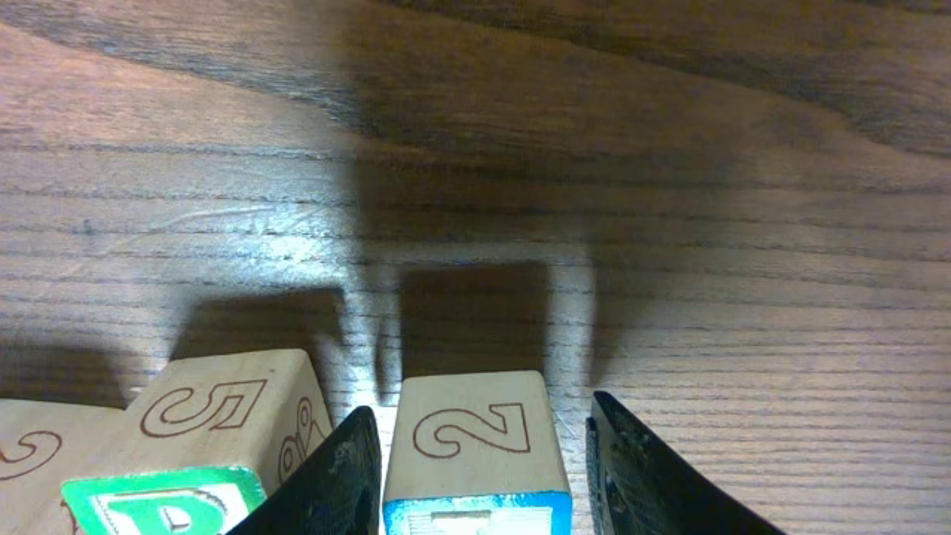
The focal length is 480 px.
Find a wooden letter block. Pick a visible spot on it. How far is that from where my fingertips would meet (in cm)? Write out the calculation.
Where the fingertips would meet: pixel (469, 442), depth ≈ 9.5 cm
Wooden letter block: pixel (477, 482), depth ≈ 7.6 cm
Forward = object depth − fingertip depth = 7.6 − 9.5 = -1.9 cm
Right of the fingertips ≈ 0.1 cm
Down from the fingertips ≈ 0.0 cm
Total distance = √(forward² + right² + down²) = √((-1.9)² + 0.1² + 0.0²) = 1.9 cm
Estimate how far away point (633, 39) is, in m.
0.075
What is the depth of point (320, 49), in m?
0.075
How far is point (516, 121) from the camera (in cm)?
8.0
